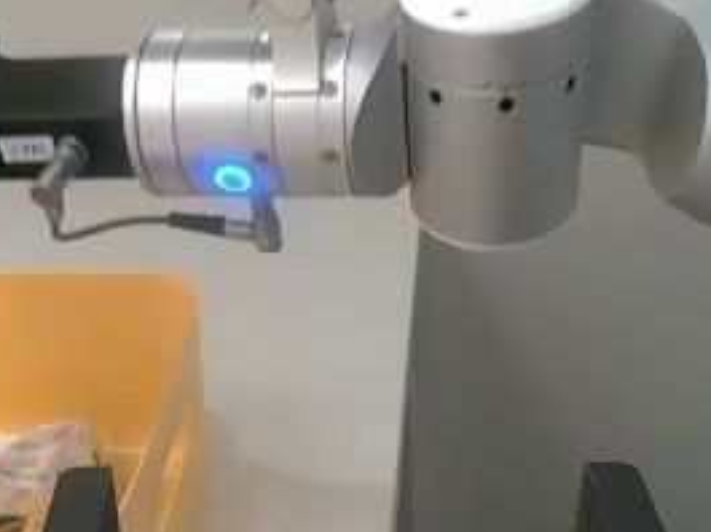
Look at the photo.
- Assess if the spot at (x=690, y=283) is at a larger distance from the camera than the spot at (x=17, y=511). True or false?
- True
- How do the spot at (x=122, y=12) and the spot at (x=71, y=388) compare, which is closer to the camera?
- The spot at (x=71, y=388)
- Camera-to-spot at (x=685, y=463) range?
- 989mm
- distance from camera to the spot at (x=554, y=310)?
- 902mm
- Checking: how far is the spot at (x=63, y=326) from my camera right now?
- 520mm
- Estimate the distance that separates the spot at (x=122, y=12) and the spot at (x=17, y=511).
- 443mm
